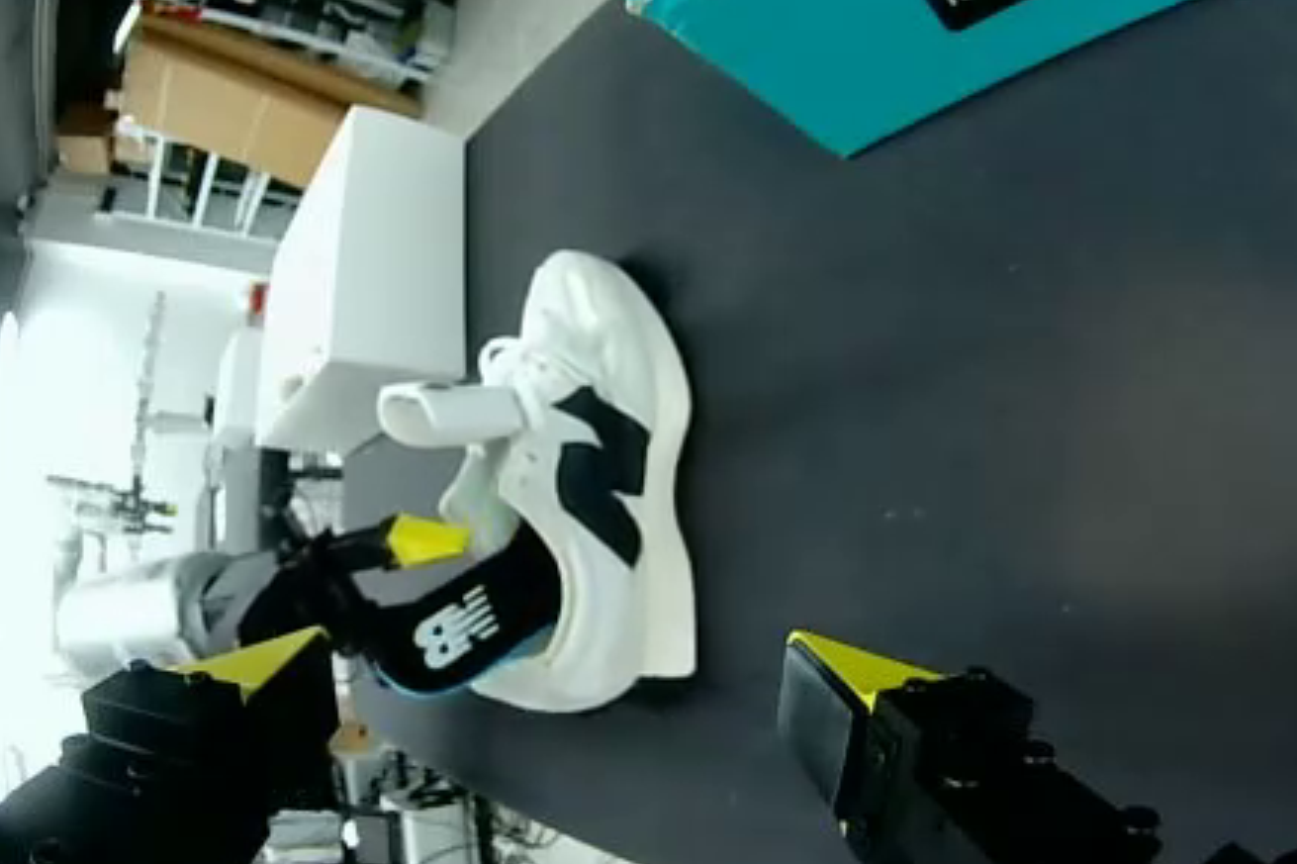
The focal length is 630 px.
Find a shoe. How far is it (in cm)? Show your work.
Pixel: (580, 464)
Edge pixels: (514, 340), (632, 680)
Size in the image = sqrt((632 - 514)**2 + (680 - 340)**2) = 360 px
True size ~ 20.7 cm
Depth = focal length * true size / size in the image = 630 * 20.7 / 360 = 36.2 cm
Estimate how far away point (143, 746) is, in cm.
6.1
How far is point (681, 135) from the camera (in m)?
0.401
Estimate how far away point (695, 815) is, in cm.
32.1
